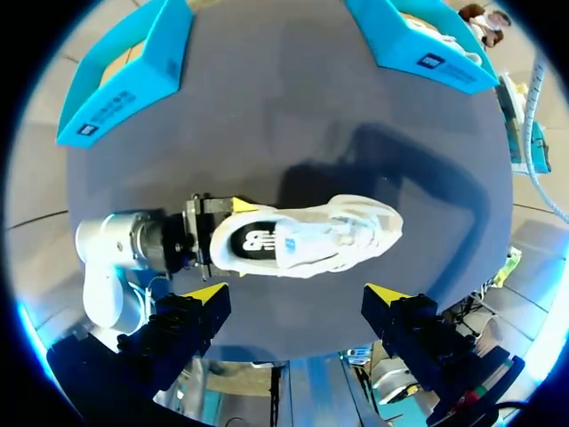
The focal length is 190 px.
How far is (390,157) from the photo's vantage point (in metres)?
0.303

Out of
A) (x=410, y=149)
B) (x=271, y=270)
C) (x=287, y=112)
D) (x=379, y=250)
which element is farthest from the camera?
(x=410, y=149)

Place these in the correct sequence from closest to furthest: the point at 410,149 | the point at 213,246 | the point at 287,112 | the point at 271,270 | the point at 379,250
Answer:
the point at 213,246, the point at 271,270, the point at 379,250, the point at 287,112, the point at 410,149

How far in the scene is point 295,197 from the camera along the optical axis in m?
0.305

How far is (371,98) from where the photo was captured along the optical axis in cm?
28.0

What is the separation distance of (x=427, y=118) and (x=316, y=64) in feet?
0.851

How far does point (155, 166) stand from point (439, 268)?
2.205 feet

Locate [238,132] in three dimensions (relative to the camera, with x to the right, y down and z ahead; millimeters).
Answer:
(-98, -145, 279)

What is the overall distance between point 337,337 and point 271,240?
28.9 cm

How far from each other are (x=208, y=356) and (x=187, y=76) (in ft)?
2.186

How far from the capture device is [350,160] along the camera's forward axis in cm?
30.0

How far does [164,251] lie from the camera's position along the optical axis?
0.179 m

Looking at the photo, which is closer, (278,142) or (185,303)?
(185,303)

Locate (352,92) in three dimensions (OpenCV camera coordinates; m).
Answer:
(0.101, -0.231, 0.277)

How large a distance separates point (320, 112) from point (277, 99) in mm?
77

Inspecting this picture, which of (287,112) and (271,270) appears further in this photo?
(287,112)

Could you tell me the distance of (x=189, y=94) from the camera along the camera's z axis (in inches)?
10.09

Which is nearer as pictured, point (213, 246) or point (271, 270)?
point (213, 246)

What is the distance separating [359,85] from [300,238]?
303 millimetres

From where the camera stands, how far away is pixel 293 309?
34.1 cm

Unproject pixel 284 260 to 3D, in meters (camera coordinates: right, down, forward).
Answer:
(-0.016, 0.050, 0.223)

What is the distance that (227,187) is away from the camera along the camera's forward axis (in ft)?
0.966

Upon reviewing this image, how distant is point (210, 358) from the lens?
359mm
